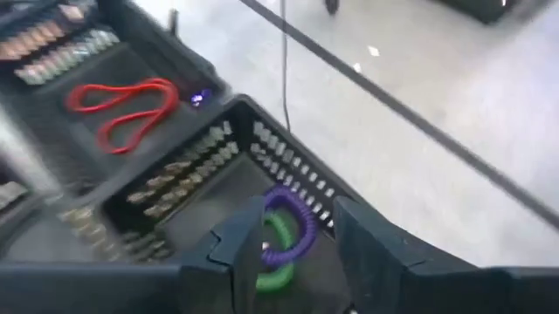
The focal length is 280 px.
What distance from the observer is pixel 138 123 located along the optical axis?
0.23m

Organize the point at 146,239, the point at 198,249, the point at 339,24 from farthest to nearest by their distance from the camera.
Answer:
the point at 339,24
the point at 146,239
the point at 198,249

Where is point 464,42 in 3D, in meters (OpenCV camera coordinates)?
(0.234, -0.148, 0.352)

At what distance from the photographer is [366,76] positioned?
0.32 metres

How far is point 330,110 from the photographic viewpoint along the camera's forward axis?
0.954 ft

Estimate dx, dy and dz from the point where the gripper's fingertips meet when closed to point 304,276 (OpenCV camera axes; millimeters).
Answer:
(7, 60, 82)

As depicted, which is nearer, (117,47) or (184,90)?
(184,90)

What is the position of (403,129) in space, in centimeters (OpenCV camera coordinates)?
(12.7, -3.1, 28.6)

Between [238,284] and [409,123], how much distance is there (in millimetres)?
275

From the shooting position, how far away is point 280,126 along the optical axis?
178 millimetres

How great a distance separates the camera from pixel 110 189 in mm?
155

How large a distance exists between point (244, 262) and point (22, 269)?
0.140ft

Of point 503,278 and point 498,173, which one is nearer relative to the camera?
point 503,278

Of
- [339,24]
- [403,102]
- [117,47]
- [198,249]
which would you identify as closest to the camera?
[198,249]

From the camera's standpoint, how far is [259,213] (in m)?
0.09

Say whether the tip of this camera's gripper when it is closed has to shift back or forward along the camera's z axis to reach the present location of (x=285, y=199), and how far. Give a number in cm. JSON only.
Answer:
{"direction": "forward", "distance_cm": 8.5}

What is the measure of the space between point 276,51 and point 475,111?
22.8cm

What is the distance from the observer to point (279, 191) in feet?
0.64

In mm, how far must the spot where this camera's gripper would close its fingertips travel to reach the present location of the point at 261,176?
112

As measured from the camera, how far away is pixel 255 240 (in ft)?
0.27

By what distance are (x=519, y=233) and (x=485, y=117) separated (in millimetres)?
124

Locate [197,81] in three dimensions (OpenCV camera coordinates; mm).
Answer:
(-58, -57, 206)

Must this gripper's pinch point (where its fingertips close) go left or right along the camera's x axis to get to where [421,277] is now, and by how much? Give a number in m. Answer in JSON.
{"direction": "right", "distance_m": 0.017}

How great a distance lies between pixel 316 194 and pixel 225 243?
0.395 feet

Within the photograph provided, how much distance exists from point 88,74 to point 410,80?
32.2 cm

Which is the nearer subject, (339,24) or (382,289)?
(382,289)

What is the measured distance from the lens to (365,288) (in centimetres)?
7.8
